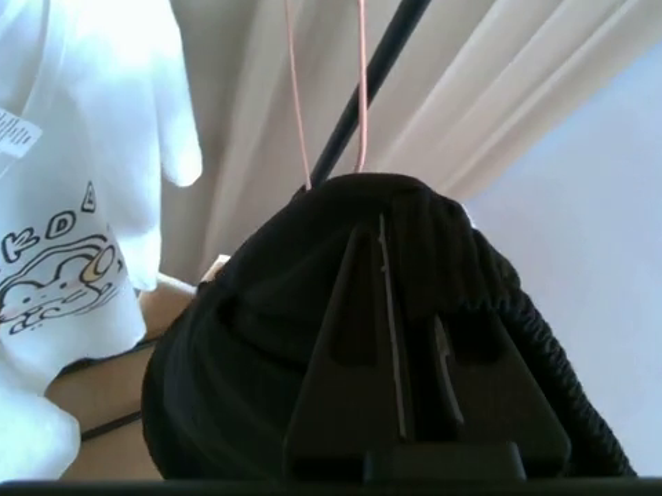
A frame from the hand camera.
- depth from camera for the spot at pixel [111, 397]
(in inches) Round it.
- About 45 inches
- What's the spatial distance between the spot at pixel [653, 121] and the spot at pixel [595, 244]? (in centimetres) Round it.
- About 36 centimetres
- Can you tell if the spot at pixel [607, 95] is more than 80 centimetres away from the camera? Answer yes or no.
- Yes
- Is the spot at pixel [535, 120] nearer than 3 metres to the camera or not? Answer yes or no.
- Yes
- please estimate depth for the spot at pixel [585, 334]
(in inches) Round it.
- About 53 inches
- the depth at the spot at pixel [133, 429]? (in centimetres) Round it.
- About 114 centimetres
